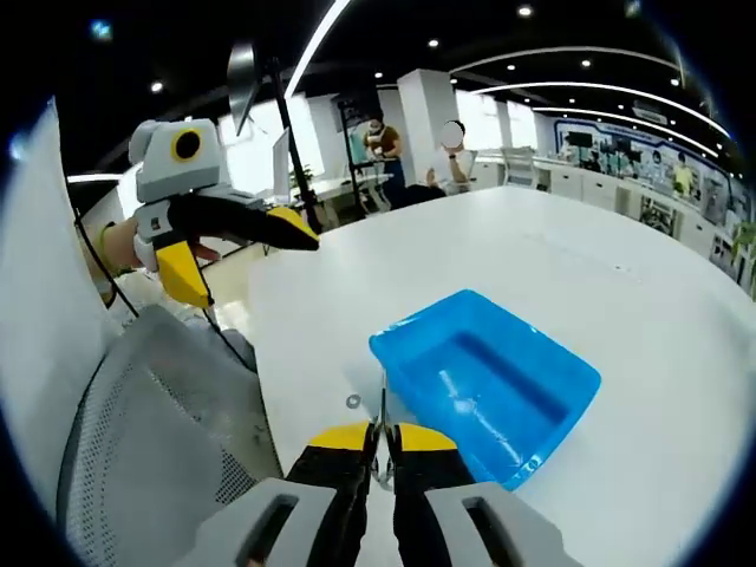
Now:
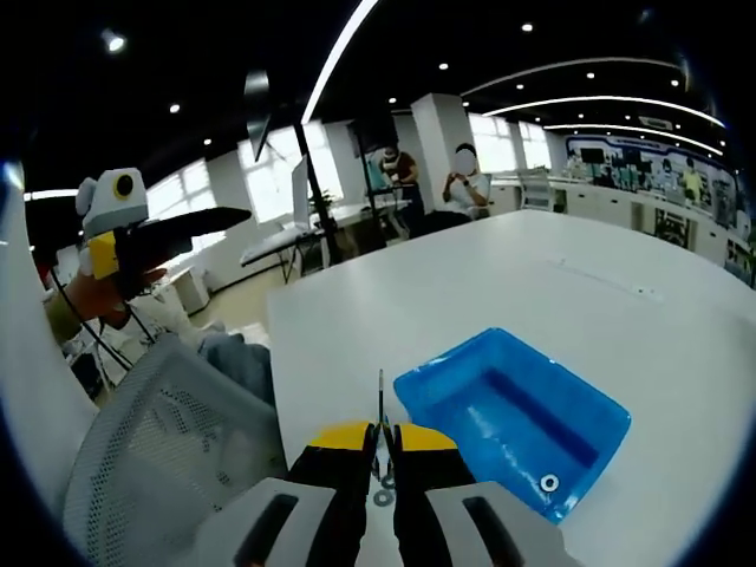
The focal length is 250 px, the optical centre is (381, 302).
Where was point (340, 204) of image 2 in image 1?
[321, 179]
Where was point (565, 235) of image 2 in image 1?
[544, 212]
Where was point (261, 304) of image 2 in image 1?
[242, 279]
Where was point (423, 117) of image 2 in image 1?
[409, 93]
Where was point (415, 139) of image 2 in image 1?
[399, 115]
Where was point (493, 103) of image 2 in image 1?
[482, 81]
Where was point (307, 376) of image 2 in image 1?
[288, 340]
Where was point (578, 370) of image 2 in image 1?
[549, 336]
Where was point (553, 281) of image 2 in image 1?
[529, 253]
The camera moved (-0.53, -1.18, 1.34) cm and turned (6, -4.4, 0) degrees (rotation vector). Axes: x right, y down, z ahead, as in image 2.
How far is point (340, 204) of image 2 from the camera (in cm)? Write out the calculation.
In image 1: (321, 179)
Lens distortion: too large to triangulate
Depth ~ 407.2 cm
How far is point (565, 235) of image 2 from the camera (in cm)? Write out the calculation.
In image 1: (544, 212)
Lens distortion: too large to triangulate
Depth ~ 59.0 cm
